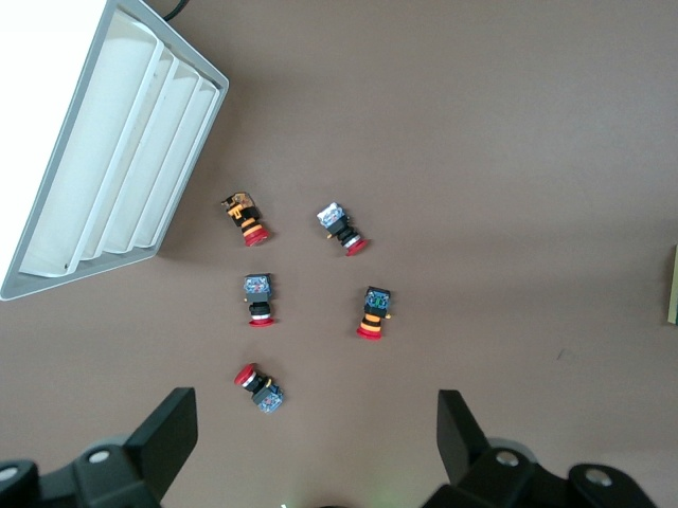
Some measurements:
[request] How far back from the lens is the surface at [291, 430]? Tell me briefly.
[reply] Somewhere near 67.0 cm.
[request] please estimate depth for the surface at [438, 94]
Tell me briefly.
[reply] I'd estimate 58.5 cm.
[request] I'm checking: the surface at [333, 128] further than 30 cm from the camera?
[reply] Yes.
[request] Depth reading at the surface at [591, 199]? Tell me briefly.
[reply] 60.2 cm or so.
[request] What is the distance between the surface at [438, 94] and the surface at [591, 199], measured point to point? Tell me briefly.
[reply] They're about 27.5 cm apart.
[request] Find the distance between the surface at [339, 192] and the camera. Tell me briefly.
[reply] It's about 61.0 cm away.
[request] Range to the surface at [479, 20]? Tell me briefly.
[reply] Approximately 56.9 cm.
